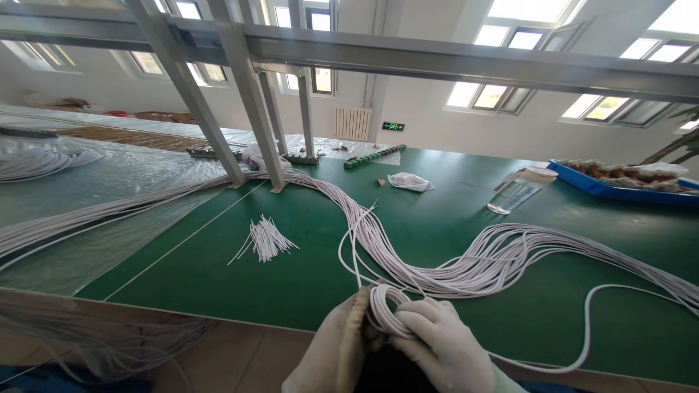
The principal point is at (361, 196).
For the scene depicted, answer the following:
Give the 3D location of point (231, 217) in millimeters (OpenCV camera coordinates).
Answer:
(-347, 75, 457)

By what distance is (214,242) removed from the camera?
0.39 m

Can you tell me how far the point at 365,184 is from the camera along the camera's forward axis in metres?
0.71

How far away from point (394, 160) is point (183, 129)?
4.278ft

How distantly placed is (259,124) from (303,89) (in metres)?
0.32

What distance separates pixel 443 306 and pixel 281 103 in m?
3.34

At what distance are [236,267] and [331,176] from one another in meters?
0.52

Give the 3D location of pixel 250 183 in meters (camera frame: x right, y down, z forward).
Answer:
(-0.398, -0.063, 0.612)

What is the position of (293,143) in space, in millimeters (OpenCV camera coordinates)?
(-400, -414, 1004)

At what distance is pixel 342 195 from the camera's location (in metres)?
0.55

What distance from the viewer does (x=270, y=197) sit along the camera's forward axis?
557mm

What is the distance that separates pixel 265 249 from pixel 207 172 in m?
0.54

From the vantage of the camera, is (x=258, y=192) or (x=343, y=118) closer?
(x=258, y=192)

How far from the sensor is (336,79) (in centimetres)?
220.1

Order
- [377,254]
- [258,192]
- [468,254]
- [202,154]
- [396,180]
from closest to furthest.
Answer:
1. [377,254]
2. [468,254]
3. [258,192]
4. [396,180]
5. [202,154]

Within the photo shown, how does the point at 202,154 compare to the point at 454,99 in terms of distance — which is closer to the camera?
the point at 202,154

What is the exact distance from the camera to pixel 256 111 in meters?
0.40

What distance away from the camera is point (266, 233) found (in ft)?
1.36

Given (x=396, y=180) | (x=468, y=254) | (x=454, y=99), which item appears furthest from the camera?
(x=454, y=99)

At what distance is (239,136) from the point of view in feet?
3.44

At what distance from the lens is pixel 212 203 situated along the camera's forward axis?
0.50 meters

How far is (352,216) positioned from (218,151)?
1.494ft

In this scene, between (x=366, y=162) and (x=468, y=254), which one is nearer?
(x=468, y=254)
